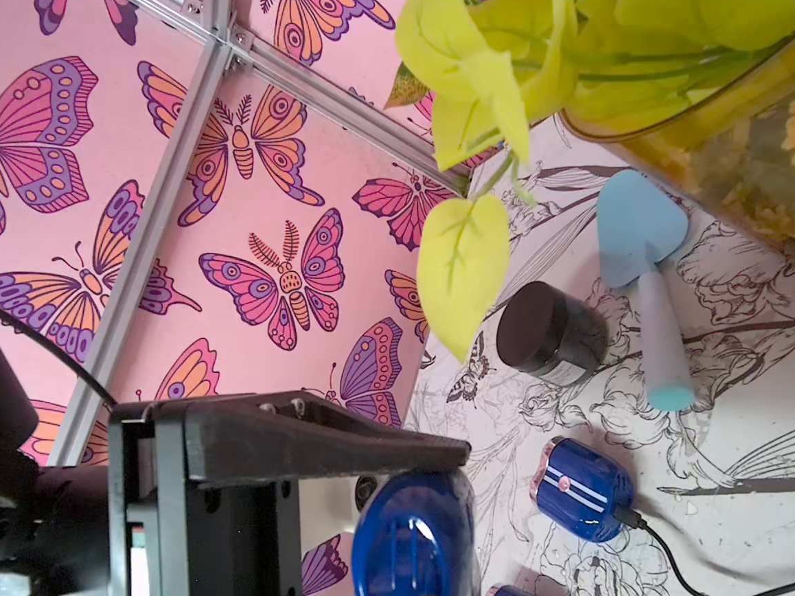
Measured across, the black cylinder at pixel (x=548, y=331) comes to 3.4 inches.
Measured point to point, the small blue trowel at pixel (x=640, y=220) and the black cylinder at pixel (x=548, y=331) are 4.5 inches apart.
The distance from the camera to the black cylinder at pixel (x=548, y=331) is 13.8 inches.
